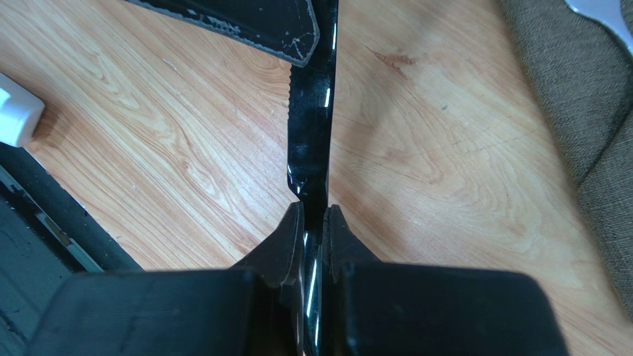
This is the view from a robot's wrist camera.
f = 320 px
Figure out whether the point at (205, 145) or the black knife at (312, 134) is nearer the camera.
The black knife at (312, 134), it seems.
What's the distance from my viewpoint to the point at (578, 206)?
6.3 inches from the camera.
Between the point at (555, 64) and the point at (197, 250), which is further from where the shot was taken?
Looks like the point at (197, 250).
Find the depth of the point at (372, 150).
Close to 7.2 inches.
